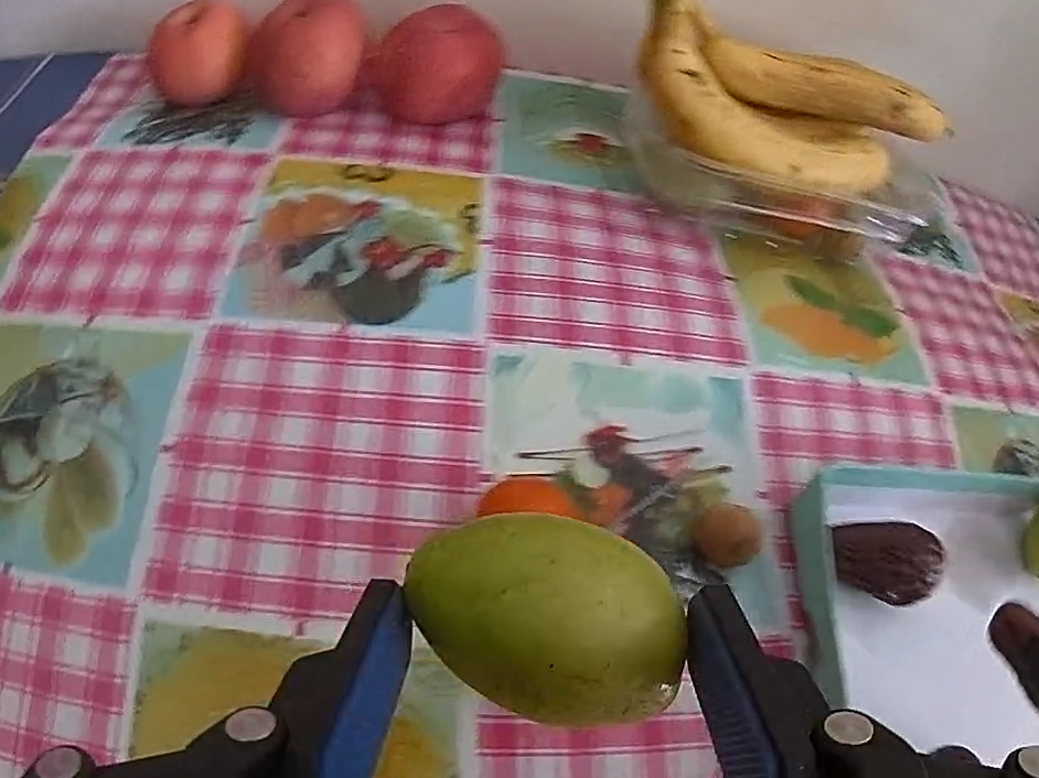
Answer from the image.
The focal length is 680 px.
In a horizontally flipped copy of this photo, which side would the dark brown fruit @ [893, 563] be on compared with the green fruit @ [557, 617], right or left?
Left
Does `assert z(the dark brown fruit @ [893, 563]) <= z(the green fruit @ [557, 617])` pass, with z the distance along the camera's optical axis?
No
Would a coin placed midway between the dark brown fruit @ [893, 563] and the green fruit @ [557, 617] be on the right of the green fruit @ [557, 617] in the photo?
Yes
